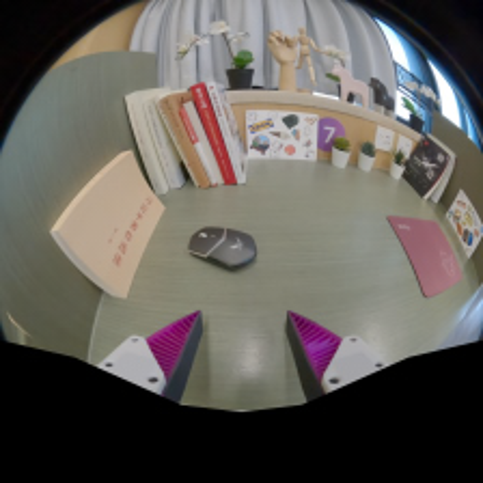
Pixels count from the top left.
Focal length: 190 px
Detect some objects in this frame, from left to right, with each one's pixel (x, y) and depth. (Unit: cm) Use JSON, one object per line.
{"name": "beige book", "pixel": [108, 225], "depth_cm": 22.9}
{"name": "white book", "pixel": [158, 180], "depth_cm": 39.0}
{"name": "brown book", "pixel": [169, 106], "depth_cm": 27.1}
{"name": "white book", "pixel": [169, 156], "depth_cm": 36.8}
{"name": "red book", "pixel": [199, 91], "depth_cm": 26.1}
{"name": "white book", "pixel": [212, 167], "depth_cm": 38.8}
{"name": "white book", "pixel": [227, 123], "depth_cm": 32.2}
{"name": "black computer mouse", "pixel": [229, 249], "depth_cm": 25.8}
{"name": "sticker sheet", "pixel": [270, 134], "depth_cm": 47.4}
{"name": "small potted plant", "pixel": [341, 152], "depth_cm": 44.6}
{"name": "small potted plant", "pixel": [367, 152], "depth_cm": 44.5}

